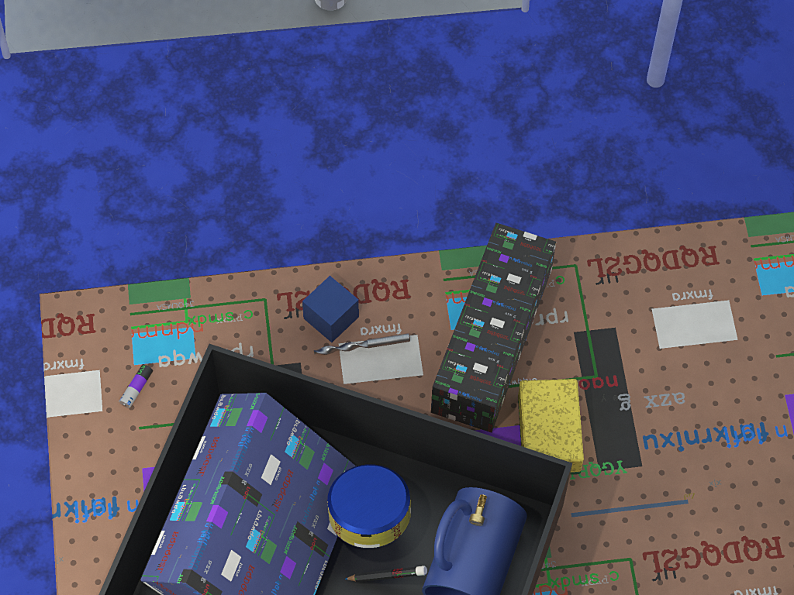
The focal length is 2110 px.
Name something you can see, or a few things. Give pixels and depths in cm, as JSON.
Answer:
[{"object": "battery", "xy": [136, 386], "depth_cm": 230.4}]

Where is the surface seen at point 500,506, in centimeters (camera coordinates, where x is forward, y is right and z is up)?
(217.6, 10.7, -21.6)

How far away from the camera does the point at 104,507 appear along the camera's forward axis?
225.6 cm

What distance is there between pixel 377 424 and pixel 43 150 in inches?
46.48

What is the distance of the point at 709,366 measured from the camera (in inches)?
91.97

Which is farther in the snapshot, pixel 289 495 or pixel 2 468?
pixel 2 468

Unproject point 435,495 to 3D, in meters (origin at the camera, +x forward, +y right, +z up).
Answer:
(2.261, 0.041, -0.213)

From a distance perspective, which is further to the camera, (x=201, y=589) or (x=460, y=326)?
(x=460, y=326)

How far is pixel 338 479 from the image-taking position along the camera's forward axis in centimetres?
216.9

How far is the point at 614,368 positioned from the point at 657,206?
0.897 m

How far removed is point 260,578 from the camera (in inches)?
83.11

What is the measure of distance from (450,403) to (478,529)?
0.164m

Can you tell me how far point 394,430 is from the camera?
2228 millimetres

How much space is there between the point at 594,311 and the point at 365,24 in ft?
3.616

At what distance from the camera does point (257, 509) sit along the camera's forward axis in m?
2.112

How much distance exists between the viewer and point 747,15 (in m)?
3.349

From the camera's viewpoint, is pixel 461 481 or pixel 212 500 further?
pixel 461 481

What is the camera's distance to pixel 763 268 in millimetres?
2392
